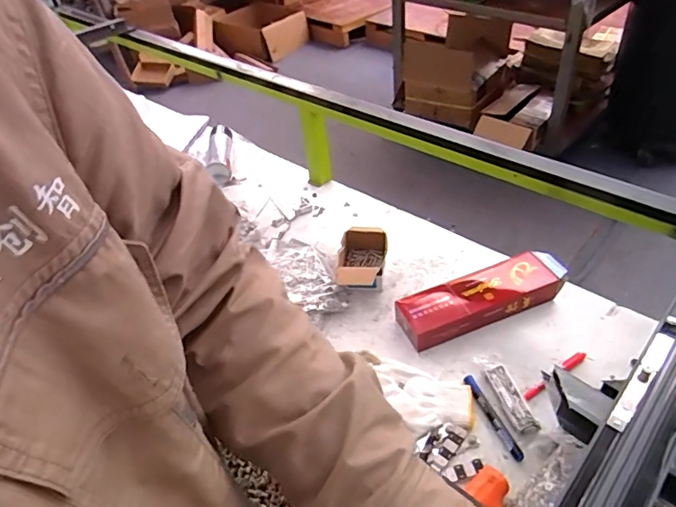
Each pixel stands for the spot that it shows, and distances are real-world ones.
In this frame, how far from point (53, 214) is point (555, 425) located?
28.72 inches

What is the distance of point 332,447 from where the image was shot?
32.7cm

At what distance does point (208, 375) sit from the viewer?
0.335 meters

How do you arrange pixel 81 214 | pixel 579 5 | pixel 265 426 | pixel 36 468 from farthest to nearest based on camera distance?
1. pixel 579 5
2. pixel 265 426
3. pixel 81 214
4. pixel 36 468

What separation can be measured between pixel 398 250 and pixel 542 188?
350mm

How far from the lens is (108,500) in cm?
22.5

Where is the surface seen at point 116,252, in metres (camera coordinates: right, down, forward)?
(-0.093, 0.000, 0.221)

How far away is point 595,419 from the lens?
23.34 inches

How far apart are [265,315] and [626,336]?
73.0 centimetres

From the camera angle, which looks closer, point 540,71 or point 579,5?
point 579,5

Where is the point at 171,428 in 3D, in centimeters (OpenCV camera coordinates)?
(-8.2, 8.7, 25.5)

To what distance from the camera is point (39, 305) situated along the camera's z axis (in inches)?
7.96

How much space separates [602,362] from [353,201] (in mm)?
631

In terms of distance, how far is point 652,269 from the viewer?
1.681 m

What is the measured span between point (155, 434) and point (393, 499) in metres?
0.150

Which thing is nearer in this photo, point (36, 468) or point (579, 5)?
point (36, 468)

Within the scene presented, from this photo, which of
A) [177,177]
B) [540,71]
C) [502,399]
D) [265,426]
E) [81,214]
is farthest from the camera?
[540,71]

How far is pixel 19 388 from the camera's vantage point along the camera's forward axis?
188mm

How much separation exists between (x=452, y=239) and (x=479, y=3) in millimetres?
1438

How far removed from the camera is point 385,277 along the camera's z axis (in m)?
1.012

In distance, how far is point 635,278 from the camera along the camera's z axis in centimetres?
172.3

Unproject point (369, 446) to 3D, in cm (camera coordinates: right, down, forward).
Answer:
(2.1, 12.3, 32.3)

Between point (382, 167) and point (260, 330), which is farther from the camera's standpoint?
point (382, 167)
